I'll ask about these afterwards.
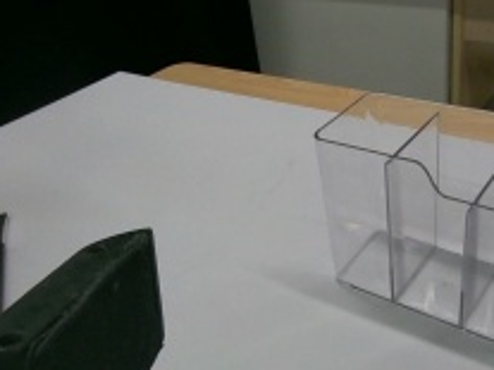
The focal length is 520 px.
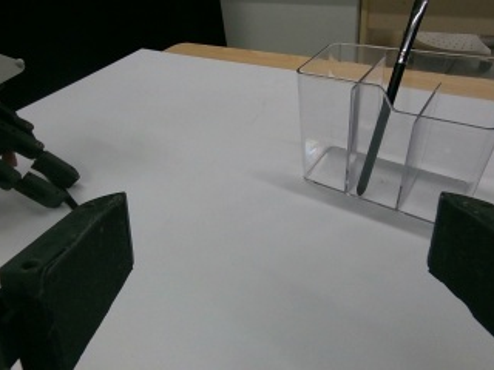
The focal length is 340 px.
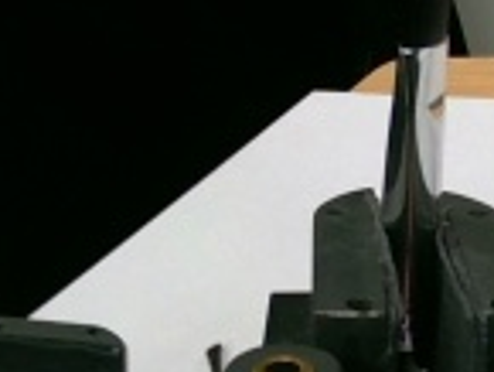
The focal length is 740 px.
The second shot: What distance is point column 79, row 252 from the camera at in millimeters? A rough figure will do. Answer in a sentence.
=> From the lens, point column 79, row 252 is about 68 mm away.
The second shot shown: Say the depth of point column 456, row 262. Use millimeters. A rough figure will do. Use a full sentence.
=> The distance from the camera to point column 456, row 262 comes out to 88 mm.
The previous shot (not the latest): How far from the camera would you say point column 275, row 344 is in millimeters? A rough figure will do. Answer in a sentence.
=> The camera is separated from point column 275, row 344 by 196 mm.
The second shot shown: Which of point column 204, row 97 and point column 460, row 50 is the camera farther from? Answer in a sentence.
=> Out of point column 204, row 97 and point column 460, row 50, the one further from the camera is point column 460, row 50.
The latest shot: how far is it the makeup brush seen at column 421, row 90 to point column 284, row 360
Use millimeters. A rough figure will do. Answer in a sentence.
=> A string stretched from the makeup brush seen at column 421, row 90 to point column 284, row 360 would measure 38 mm.
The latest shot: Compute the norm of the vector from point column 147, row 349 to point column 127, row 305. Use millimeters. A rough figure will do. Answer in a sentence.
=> Point column 147, row 349 and point column 127, row 305 are 59 mm apart.
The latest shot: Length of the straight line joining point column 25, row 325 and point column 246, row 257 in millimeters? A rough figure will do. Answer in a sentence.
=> The vector from point column 25, row 325 to point column 246, row 257 has a length of 258 mm.
